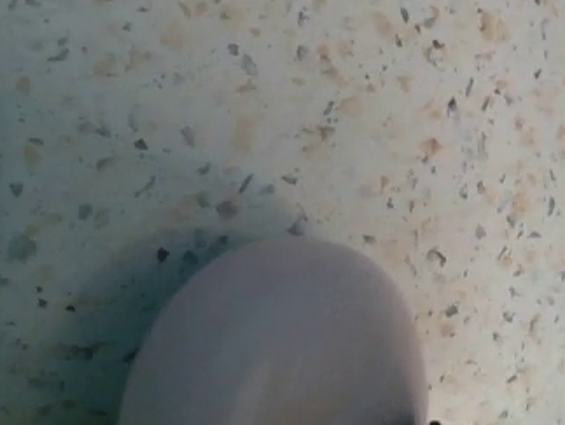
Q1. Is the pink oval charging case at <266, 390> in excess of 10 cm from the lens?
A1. No.

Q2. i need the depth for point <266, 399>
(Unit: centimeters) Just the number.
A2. 7.2

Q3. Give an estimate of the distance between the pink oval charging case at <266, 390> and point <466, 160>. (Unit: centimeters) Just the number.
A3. 6.8

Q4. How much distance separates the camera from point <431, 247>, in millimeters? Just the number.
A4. 120

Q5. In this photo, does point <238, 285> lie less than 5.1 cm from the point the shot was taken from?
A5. No.

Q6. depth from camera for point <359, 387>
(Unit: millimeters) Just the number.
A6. 80

